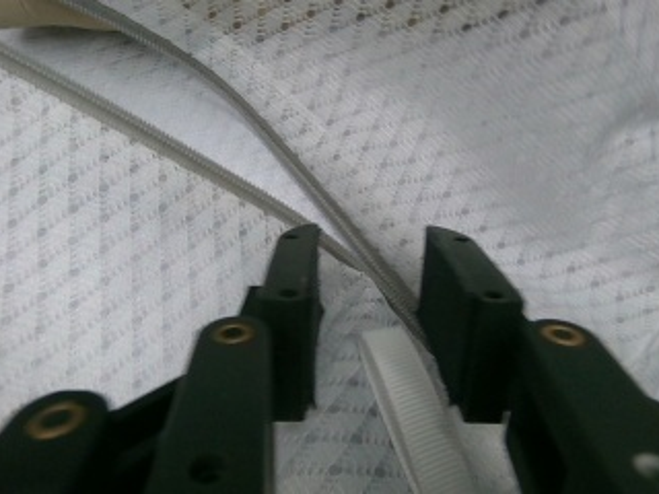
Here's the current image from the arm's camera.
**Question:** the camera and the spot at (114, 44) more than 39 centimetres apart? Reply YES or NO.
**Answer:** NO.

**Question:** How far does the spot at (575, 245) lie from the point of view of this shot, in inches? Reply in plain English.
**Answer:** The spot at (575, 245) sits 5.8 inches from the camera.

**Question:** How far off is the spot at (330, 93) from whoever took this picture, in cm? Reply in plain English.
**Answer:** The spot at (330, 93) sits 15.0 centimetres from the camera.

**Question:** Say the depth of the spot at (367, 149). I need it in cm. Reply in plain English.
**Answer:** The distance from the camera to the spot at (367, 149) is 14.8 centimetres.

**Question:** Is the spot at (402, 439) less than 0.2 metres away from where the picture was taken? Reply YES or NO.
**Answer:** YES.

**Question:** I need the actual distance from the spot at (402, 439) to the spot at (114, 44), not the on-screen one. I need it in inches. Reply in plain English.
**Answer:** The estimated distance from the spot at (114, 44) to the spot at (402, 439) is 6.3 inches.

